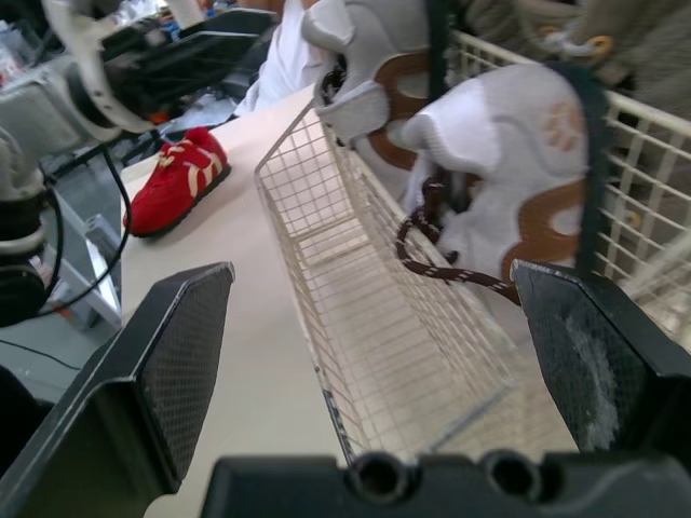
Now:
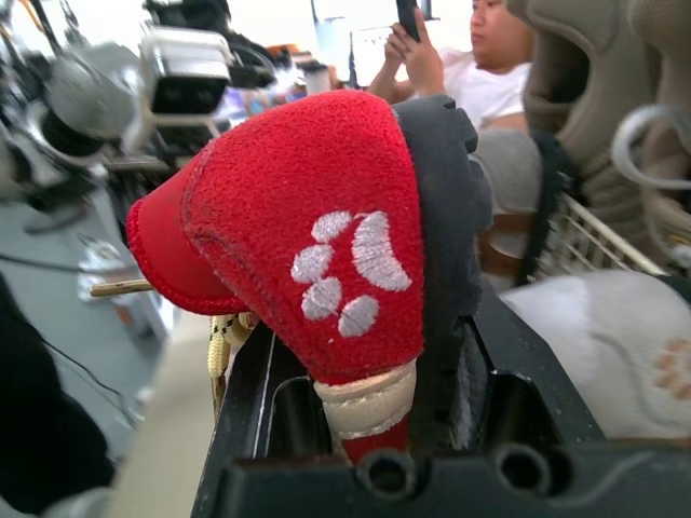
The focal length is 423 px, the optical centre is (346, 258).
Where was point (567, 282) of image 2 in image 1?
[465, 84]
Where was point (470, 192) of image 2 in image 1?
moved
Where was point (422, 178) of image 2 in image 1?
moved
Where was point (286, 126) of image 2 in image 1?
moved
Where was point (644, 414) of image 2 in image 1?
[544, 171]
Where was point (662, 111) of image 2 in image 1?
out of view
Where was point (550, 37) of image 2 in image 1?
out of view
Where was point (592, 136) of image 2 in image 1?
out of view
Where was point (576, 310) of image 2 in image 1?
[476, 103]
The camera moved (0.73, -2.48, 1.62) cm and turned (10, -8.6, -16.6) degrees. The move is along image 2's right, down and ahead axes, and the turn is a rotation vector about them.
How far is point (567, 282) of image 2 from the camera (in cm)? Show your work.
Same point in image 1: (465, 84)
Lens distortion: small
Without the rotation = (465, 84) rotated by (-10, 8.6, 16.6) degrees = (565, 207)
Parallax in y = 207 − 282 = -75 px
Pixels from centre = 207 − 258 = -51 px
Depth = (focal length × move down − pixels from centre × move ahead) ÷ parallax = (423 × (-2.48) − (-51) × 1.62) ÷ (-75) = (-1049.04 − (-82.62)) ÷ (-75) = -966.42 ÷ (-75) = 12.9 cm
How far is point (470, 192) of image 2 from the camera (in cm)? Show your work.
Same point in image 1: it moved, so can't triangulate
Estimated depth ≈ 6.5 cm
